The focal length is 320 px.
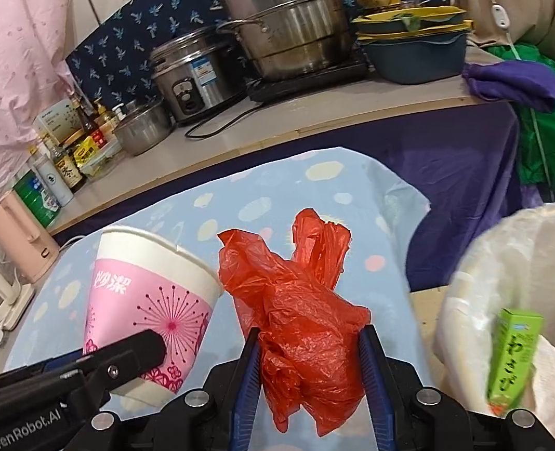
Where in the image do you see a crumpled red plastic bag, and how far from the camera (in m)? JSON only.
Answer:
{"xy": [306, 319], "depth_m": 0.104}

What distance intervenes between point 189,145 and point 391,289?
60.3cm

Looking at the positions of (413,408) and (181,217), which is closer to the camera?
(413,408)

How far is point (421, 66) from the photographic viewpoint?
50.8 centimetres

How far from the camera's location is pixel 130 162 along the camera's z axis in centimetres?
88.0

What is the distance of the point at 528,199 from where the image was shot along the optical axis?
1.951 ft

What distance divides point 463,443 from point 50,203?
114.1 centimetres

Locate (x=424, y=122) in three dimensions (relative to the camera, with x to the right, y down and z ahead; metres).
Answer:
(0.283, -0.210, 0.567)

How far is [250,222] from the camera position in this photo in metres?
0.403

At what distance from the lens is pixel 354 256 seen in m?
0.305

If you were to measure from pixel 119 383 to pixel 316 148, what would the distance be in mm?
493

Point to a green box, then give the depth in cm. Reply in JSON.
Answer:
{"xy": [514, 356], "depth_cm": 22.8}

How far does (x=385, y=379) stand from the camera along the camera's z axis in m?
0.080

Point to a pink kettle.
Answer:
(23, 241)

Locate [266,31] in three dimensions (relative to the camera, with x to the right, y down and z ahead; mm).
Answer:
(-35, -422, 612)

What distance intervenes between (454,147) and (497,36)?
47.6 cm

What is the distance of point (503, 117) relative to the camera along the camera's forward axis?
1.689 ft

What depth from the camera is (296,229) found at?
5.44 inches

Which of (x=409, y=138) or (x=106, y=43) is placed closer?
(x=409, y=138)

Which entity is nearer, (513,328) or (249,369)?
(249,369)
